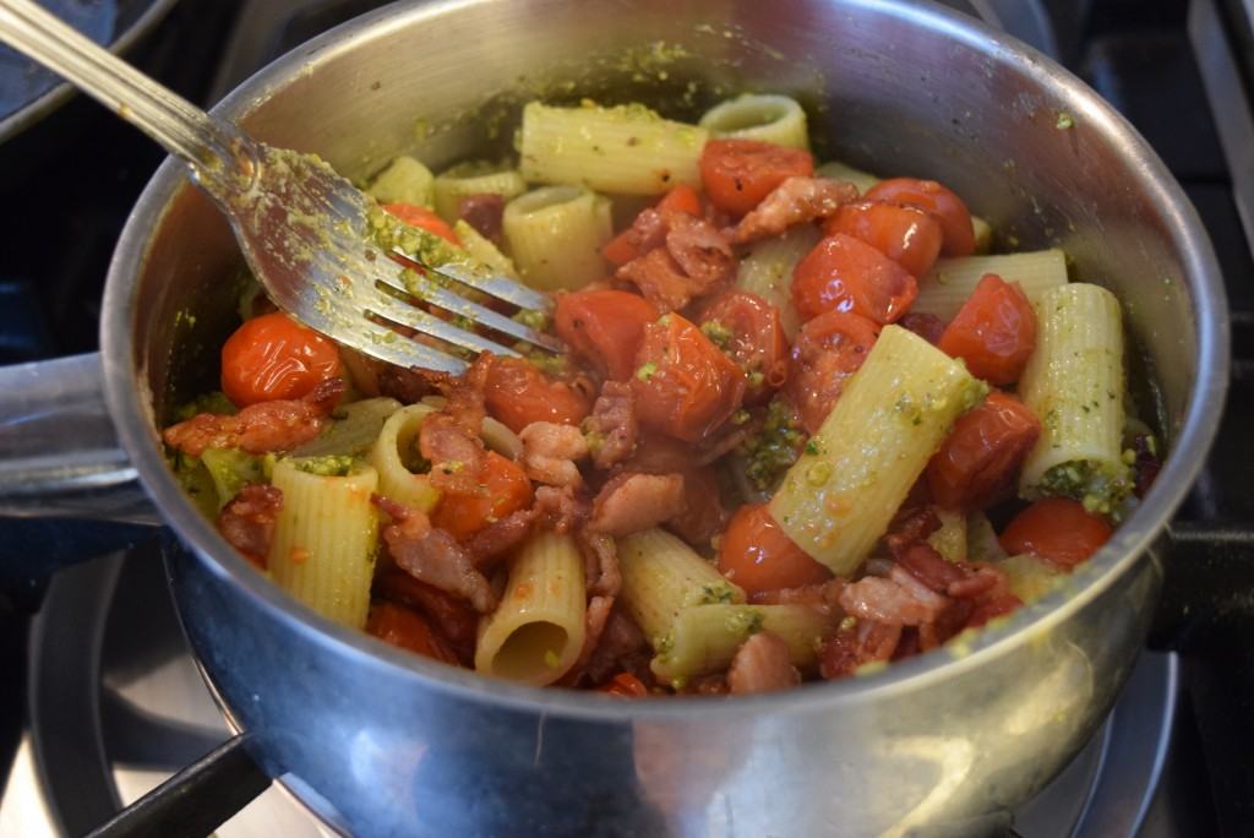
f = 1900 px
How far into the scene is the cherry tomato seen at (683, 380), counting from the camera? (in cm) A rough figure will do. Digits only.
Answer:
34
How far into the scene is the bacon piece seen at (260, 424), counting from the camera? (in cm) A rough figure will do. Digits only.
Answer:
33
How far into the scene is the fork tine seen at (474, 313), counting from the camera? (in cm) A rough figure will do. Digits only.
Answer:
35
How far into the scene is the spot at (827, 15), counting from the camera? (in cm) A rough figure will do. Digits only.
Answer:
36
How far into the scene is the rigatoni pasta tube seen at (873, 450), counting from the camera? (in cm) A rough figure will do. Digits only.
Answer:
32
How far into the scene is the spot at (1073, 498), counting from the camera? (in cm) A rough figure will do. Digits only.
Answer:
33
